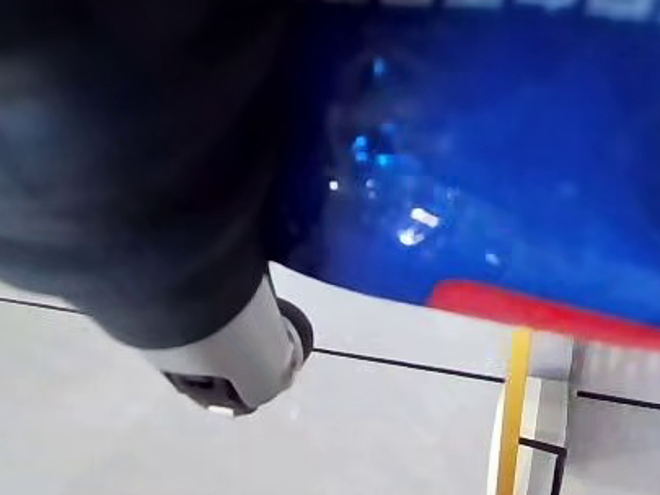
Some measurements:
**How much distance separates the camera from point 475,342, in cm?**
48.6 centimeters

**Point 217,306 is how far from the camera, in cm?**
7.4 centimeters

**Distance from camera: which is greater, point 66,311 or point 597,323?**
point 66,311

